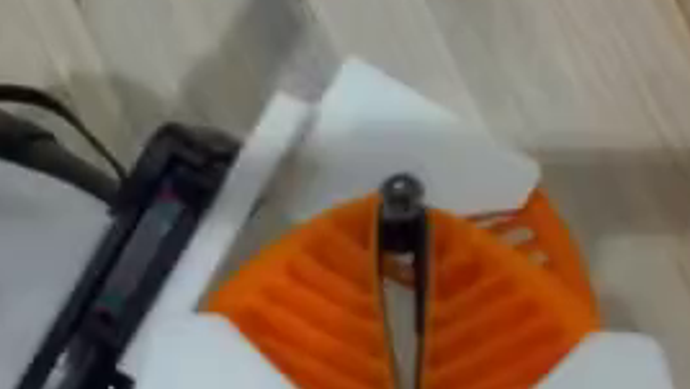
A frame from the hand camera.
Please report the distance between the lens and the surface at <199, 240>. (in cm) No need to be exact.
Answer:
Around 20 cm.
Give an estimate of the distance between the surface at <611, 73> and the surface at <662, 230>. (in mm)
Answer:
Around 68 mm.
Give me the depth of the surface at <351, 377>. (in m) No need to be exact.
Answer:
Around 0.13 m.
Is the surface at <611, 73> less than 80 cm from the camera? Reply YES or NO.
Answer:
YES.
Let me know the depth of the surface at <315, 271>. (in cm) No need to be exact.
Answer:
Around 15 cm.
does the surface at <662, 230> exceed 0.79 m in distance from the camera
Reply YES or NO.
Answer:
NO.
